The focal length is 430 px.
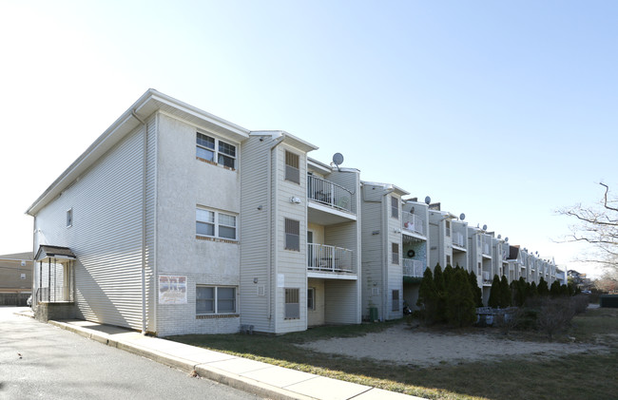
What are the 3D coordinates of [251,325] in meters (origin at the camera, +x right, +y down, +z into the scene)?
(-2.18, 4.76, 16.41)

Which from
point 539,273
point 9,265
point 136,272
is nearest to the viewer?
point 136,272

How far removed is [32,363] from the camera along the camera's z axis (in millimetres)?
9328

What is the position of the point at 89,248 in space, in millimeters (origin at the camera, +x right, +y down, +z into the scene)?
(-10144, 2244, 20016)

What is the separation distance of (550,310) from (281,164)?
11.9 m

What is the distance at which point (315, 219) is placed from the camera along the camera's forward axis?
70.5 feet

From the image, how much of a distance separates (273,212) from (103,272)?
8.01 m

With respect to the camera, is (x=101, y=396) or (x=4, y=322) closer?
(x=101, y=396)

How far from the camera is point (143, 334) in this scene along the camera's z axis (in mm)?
14070

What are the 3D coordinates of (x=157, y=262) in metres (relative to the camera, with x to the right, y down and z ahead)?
(-5.01, 2.07, 14.27)

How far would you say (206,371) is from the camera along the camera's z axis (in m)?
8.48

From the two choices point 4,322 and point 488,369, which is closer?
point 488,369

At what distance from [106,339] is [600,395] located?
40.3 feet

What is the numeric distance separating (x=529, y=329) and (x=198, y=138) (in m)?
15.6

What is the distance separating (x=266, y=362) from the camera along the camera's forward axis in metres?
9.54

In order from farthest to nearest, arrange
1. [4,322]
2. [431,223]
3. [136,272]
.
[431,223] → [4,322] → [136,272]

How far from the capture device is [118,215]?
1744 centimetres

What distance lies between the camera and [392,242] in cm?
2466

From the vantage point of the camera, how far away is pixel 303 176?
18.4 m

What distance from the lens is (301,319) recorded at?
1712cm

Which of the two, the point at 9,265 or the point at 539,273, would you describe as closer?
the point at 9,265

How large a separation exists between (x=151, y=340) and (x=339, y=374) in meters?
6.77

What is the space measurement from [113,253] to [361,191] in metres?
13.7
